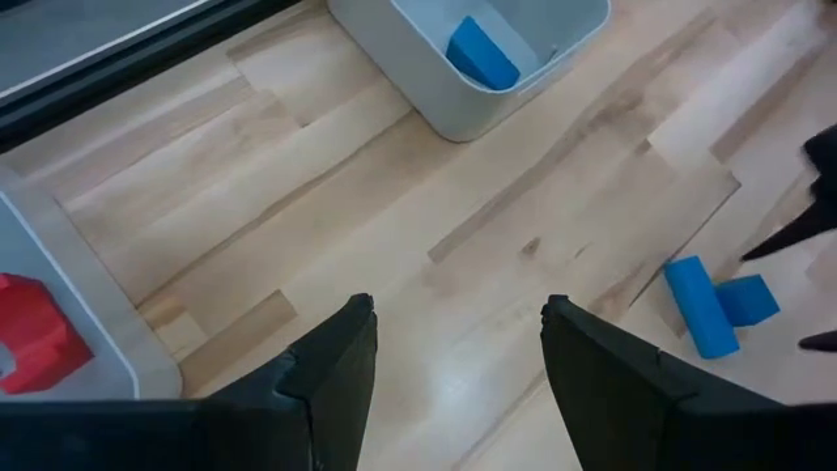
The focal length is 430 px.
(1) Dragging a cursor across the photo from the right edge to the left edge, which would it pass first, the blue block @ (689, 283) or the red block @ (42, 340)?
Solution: The blue block.
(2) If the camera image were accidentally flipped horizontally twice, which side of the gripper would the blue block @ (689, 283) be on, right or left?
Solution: Right.
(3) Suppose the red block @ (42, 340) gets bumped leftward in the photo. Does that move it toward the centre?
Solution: No.
